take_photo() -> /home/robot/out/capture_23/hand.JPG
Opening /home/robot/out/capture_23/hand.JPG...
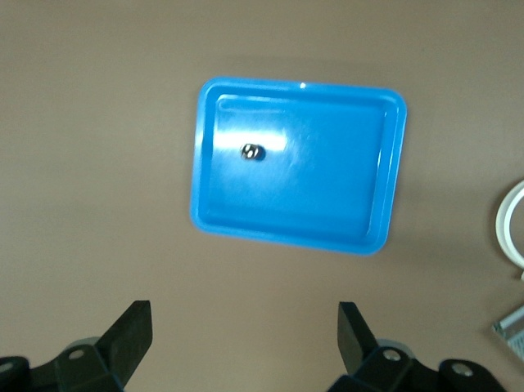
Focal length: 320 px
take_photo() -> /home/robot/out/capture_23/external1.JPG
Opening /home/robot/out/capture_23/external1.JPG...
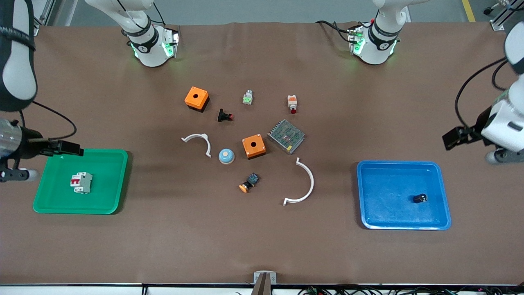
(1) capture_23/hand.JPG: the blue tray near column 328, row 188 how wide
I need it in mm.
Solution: 335
